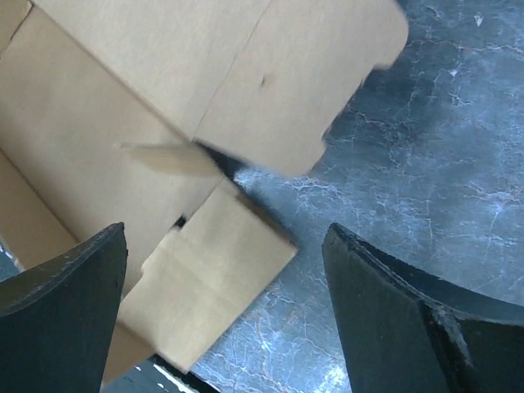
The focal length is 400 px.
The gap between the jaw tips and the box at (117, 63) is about 0.088 m.
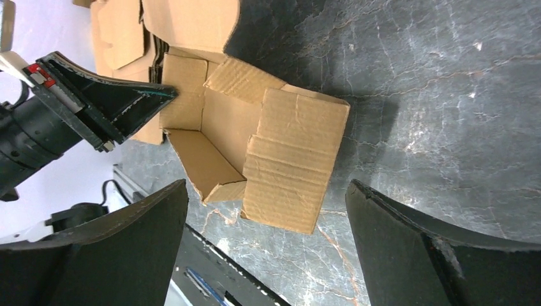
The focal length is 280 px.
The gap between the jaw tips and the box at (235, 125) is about 0.145 m.
